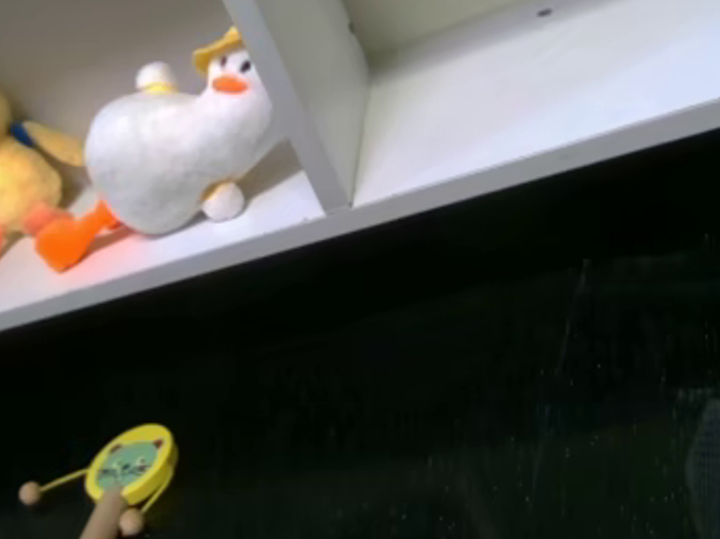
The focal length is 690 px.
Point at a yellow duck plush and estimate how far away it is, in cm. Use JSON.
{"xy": [3, 177], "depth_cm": 46.7}
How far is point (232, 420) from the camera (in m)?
0.366
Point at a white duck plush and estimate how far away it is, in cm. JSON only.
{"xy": [175, 144], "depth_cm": 34.7}
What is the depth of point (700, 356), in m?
0.276
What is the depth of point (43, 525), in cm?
36.1
